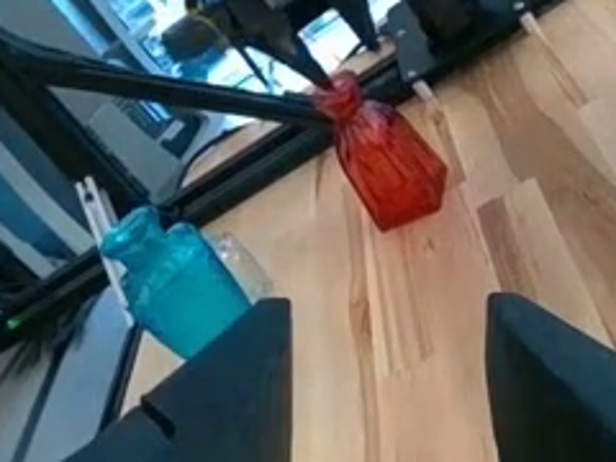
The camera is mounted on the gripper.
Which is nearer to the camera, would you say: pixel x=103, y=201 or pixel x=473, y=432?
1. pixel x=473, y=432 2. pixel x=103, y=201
1
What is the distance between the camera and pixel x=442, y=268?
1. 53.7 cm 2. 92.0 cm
1
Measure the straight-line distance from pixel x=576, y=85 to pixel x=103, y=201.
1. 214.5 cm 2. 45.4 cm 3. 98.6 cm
2
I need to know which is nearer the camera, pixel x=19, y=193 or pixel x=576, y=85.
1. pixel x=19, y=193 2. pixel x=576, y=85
2
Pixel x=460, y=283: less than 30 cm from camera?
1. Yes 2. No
2
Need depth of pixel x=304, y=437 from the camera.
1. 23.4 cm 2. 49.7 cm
2
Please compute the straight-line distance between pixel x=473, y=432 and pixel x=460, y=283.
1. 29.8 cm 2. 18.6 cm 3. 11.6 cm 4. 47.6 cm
3
